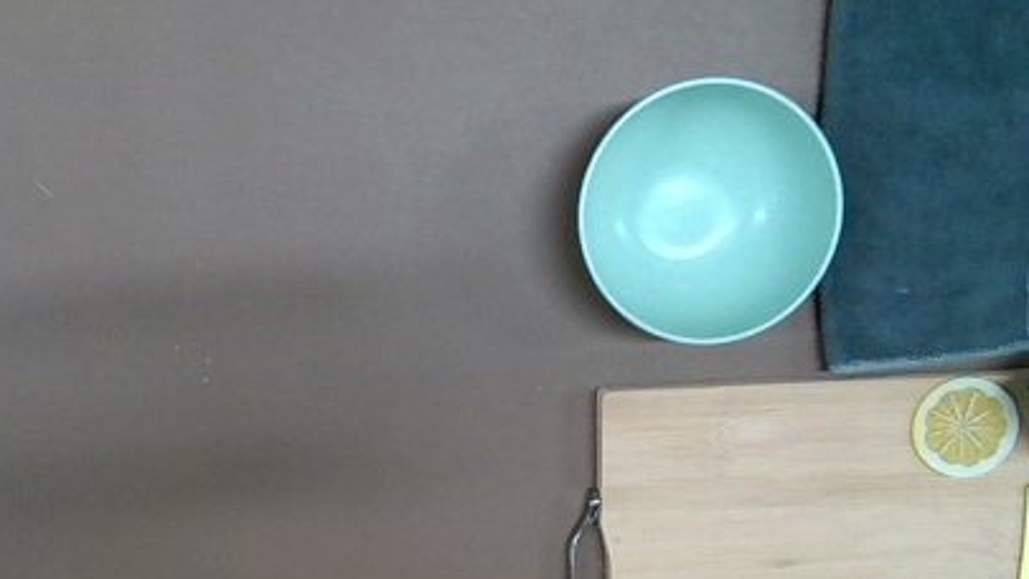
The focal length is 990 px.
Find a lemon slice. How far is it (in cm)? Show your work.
Location: (964, 430)
Edges: (913, 426), (1017, 426)
Apparent size = 1017 - 913 = 104 px
Physical size ~ 5.9 cm
Depth = focal length * physical size / apparent size = 990 * 5.9 / 104 = 56.2 cm
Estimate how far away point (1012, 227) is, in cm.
54.0
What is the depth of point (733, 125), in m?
0.510
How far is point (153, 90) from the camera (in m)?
0.538
